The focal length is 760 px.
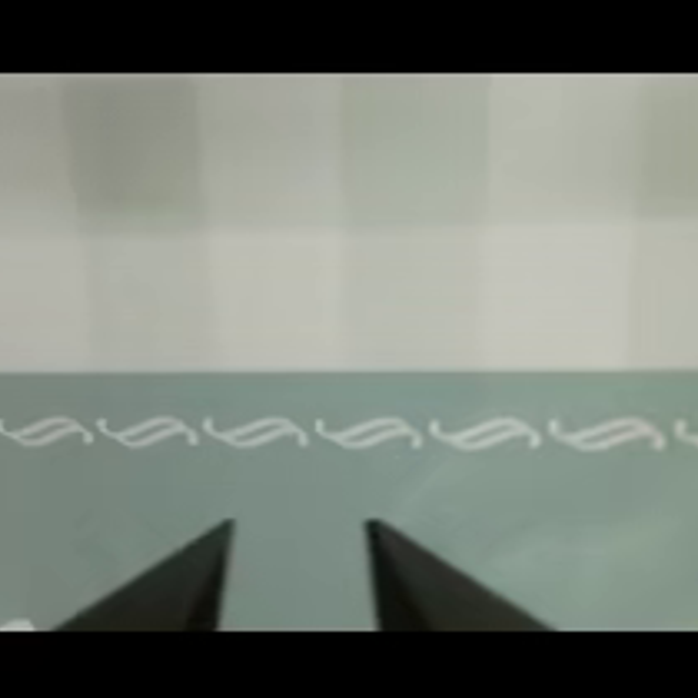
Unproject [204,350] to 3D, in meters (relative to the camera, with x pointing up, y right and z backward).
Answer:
(0.000, -0.047, -0.245)

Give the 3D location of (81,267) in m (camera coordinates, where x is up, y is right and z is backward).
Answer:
(0.026, -0.086, -0.240)

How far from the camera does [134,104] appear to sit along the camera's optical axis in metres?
0.23

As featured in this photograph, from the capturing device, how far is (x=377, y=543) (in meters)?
0.18

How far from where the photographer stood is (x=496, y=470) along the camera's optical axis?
250 mm

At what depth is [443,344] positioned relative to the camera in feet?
0.79

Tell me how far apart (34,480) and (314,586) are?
0.10m

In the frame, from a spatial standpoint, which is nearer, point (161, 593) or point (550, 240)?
point (161, 593)

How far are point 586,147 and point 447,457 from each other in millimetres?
101

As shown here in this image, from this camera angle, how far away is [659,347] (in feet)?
0.78

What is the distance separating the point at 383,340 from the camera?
0.794ft

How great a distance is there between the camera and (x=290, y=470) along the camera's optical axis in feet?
0.83

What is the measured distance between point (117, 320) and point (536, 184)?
5.33 inches

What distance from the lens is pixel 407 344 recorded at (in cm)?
24.2

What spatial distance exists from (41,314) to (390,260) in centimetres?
11.5

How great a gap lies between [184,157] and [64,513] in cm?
13.0

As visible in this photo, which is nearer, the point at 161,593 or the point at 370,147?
the point at 161,593

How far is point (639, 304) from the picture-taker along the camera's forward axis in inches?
9.25

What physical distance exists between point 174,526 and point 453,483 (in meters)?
0.10

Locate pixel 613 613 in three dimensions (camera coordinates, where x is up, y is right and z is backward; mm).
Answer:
(-89, 89, -259)
